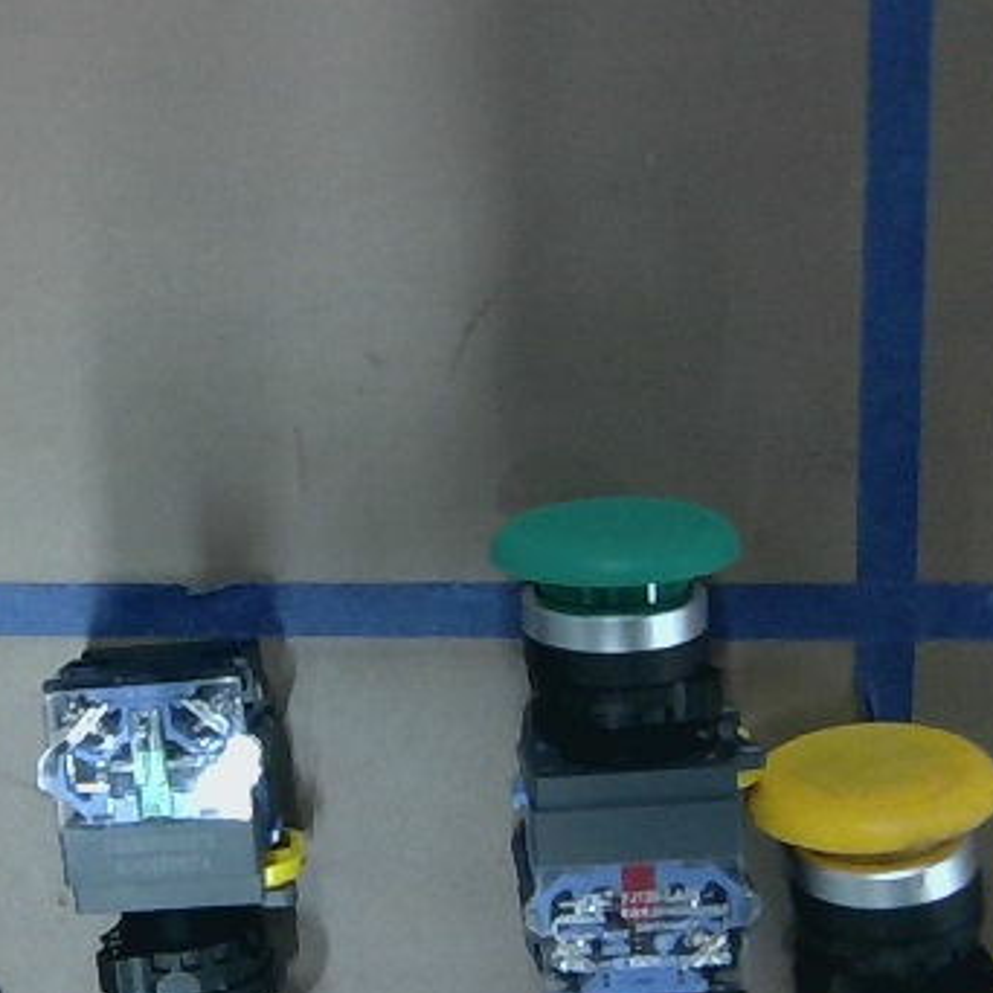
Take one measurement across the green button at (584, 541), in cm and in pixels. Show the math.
True size: about 3.6 cm
Edge pixels: (499, 533), (736, 557)
Size in pixels = sqrt((736 - 499)^2 + (557 - 533)^2) = 238 px
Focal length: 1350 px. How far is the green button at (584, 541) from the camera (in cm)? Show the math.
Depth = focal length * true size / size in pixels = 1350 * 3.6 / 238 = 20.4 cm
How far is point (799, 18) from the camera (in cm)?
21.8
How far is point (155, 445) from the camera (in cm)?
23.8
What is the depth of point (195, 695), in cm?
21.7
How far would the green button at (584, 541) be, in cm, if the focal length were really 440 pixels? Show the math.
Depth = focal length * true size / size in pixels = 440 * 3.6 / 238 = 6.7 cm
